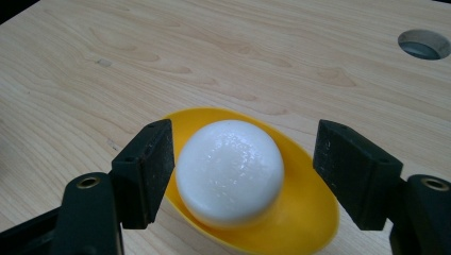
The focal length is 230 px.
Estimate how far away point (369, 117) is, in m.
0.211
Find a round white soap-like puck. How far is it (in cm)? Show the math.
Pixel: (229, 172)
Endpoints: (181, 196), (277, 148)
Apparent size = √((277 - 181)² + (196 - 148)²) = 107 px
True size ≈ 6.2 cm
Distance from the camera = focal length × true size / apparent size = 230 × 6.2 / 107 = 13.3 cm
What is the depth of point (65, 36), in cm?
33.0
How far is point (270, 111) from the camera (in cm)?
22.5
